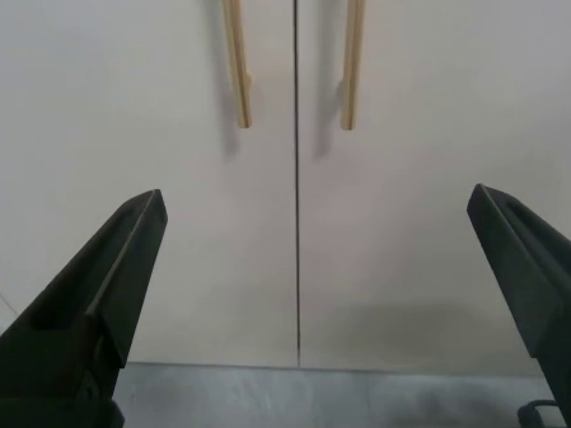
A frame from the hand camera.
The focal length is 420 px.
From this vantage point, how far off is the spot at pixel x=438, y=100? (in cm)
Seen from the camera, the spot at pixel x=438, y=100 lies at a depth of 31.5 centimeters.
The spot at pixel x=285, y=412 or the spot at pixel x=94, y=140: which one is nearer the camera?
Comparing how far the spot at pixel x=285, y=412 and the spot at pixel x=94, y=140 are from the camera, the nearer is the spot at pixel x=94, y=140.
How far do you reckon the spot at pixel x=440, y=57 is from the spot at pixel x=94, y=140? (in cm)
The estimated distance from the spot at pixel x=94, y=140 to the spot at pixel x=440, y=57 is 27.7 centimeters.
